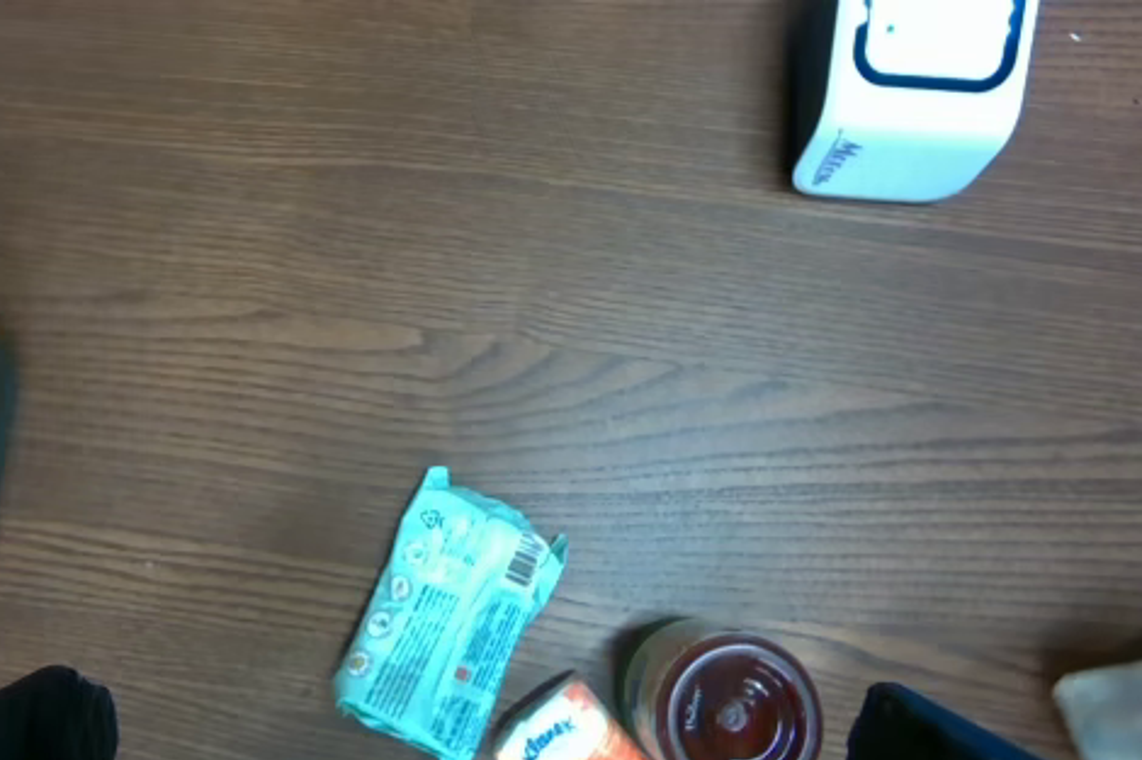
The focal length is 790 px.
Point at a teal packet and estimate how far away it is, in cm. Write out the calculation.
Pixel: (467, 579)
Endpoints: (392, 733), (502, 503)
Apparent size = √((502 - 392)² + (733 - 503)²) = 255 px
Actual size ≈ 11.4 cm
Depth = focal length · actual size / apparent size = 790 · 11.4 / 255 = 35.3 cm
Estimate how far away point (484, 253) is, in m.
0.413
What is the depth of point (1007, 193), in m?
0.417
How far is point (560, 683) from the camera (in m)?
0.379
